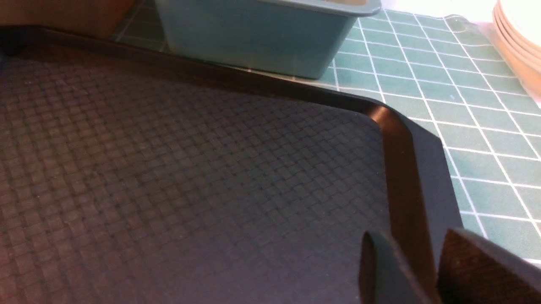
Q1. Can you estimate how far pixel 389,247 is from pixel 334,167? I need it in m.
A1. ~0.211 meters.

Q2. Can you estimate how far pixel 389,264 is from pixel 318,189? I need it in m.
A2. ~0.196 meters.

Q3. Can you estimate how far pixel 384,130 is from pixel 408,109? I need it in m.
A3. ~0.063 meters.

